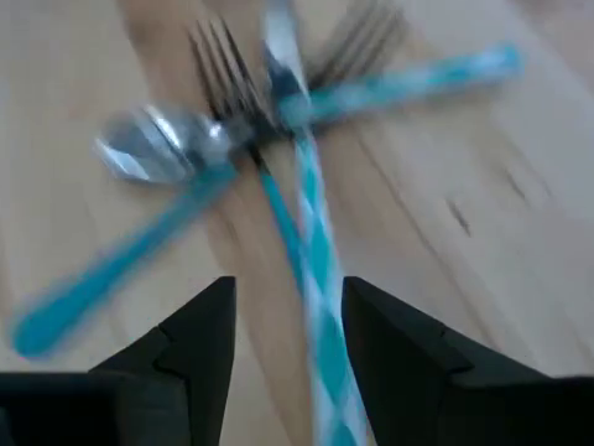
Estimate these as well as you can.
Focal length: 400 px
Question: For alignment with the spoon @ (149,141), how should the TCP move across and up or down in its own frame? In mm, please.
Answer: 54 millimetres to the left and 29 millimetres up

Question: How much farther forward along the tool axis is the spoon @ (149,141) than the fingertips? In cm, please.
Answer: 7.2 centimetres

